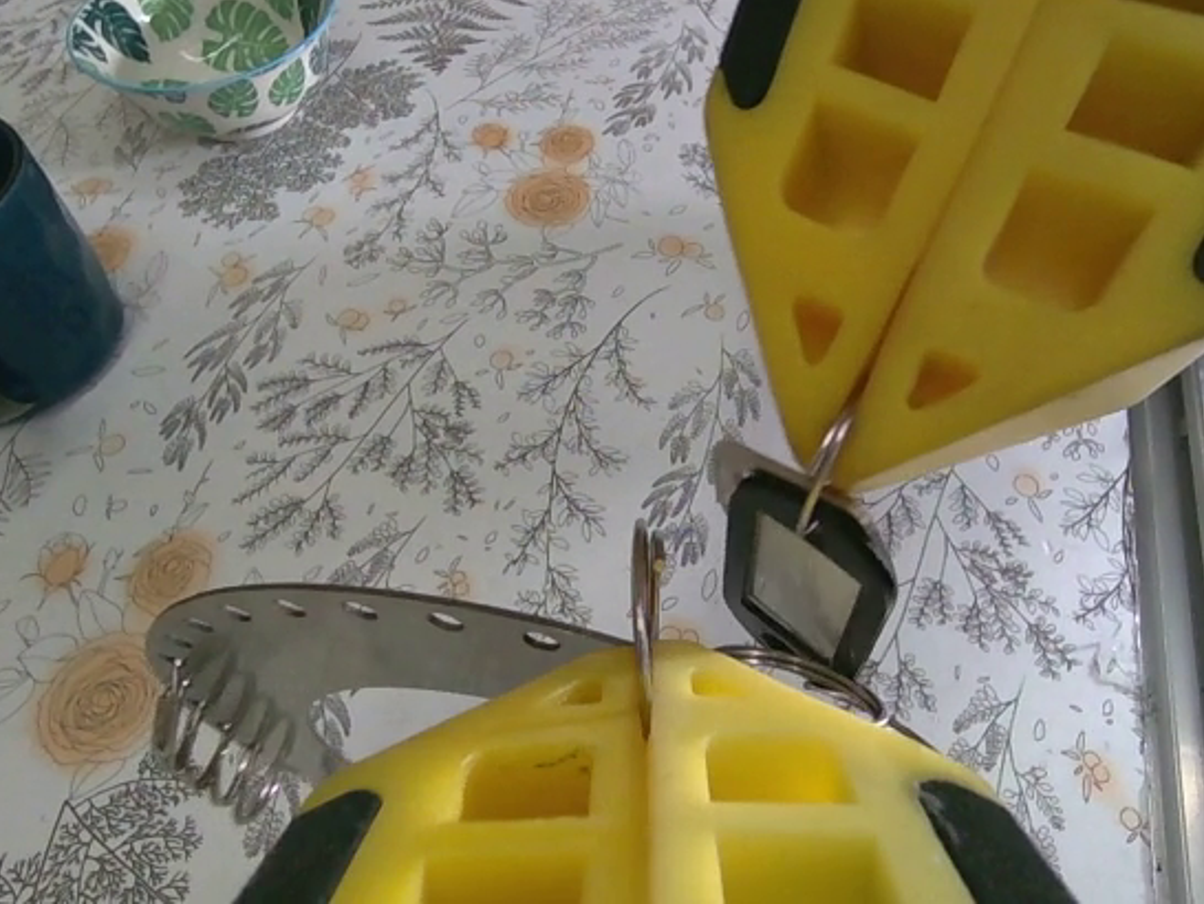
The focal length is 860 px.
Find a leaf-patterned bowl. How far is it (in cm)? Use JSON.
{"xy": [212, 34], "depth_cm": 44.9}
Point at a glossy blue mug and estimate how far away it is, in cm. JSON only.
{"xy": [20, 307], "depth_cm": 29.4}
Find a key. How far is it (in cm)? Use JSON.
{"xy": [810, 594], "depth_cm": 10.1}
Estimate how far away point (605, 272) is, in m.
0.372
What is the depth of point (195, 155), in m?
0.423
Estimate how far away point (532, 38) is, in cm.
48.3
